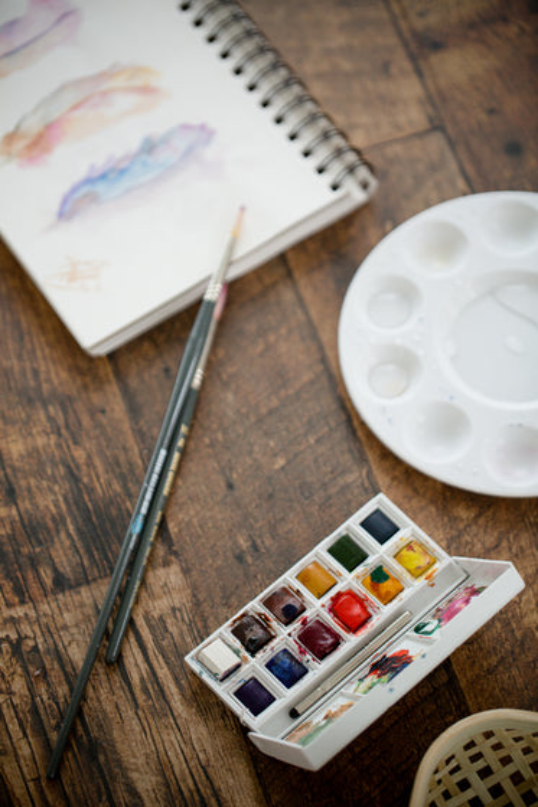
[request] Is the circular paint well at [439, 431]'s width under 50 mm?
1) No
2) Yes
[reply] 2
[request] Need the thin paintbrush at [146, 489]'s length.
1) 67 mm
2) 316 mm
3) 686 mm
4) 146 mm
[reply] 2
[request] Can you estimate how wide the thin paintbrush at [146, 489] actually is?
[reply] 7 mm
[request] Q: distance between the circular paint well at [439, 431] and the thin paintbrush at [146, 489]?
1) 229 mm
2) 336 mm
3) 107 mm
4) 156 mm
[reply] 4
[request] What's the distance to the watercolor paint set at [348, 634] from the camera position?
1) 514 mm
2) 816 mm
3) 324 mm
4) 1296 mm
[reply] 1
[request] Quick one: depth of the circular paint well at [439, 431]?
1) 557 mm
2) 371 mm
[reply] 1
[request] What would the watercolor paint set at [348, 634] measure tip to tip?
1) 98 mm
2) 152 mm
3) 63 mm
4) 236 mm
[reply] 2
